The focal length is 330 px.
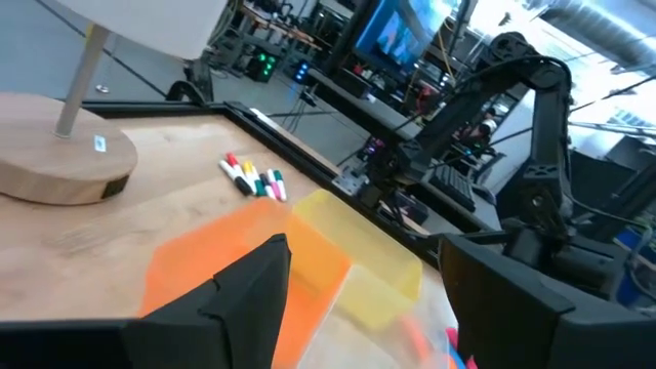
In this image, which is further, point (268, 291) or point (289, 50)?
point (289, 50)

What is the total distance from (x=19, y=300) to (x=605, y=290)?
1.800ft

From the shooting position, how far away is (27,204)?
0.29 metres

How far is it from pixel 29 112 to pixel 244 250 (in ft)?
0.84

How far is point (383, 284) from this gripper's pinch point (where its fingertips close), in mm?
293

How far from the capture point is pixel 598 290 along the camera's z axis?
1.251ft

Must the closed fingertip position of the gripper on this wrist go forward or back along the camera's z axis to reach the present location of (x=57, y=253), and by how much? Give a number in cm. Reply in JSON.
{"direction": "forward", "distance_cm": 15.7}

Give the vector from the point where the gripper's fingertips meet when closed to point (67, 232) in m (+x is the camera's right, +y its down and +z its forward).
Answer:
(-0.240, 0.019, 0.177)

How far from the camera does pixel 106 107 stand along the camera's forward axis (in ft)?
1.48

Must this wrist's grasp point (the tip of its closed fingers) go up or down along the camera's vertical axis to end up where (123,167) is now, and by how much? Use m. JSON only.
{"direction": "up", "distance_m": 0.040}

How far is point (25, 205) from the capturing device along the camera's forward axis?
28.5cm

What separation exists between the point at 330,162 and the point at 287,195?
0.28m

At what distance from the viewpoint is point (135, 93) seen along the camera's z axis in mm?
2512

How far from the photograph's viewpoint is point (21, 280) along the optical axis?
0.24 m

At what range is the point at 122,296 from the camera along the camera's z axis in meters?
0.27

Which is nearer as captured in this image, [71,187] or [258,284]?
[258,284]

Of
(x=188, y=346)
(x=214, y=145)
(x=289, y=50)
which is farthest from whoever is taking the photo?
(x=289, y=50)

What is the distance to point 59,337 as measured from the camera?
0.04 meters

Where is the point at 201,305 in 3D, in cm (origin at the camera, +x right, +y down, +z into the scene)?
(-2.4, 2.2, 6.2)

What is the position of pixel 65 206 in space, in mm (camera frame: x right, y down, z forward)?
(-248, 17, 306)

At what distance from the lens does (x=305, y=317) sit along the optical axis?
1.190 ft

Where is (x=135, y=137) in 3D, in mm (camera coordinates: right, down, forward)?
(-273, -70, 462)

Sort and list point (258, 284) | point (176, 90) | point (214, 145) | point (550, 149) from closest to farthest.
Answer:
point (258, 284) → point (550, 149) → point (214, 145) → point (176, 90)

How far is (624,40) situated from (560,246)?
4.76 m

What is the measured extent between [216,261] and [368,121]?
0.79 m

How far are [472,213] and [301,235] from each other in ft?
2.34
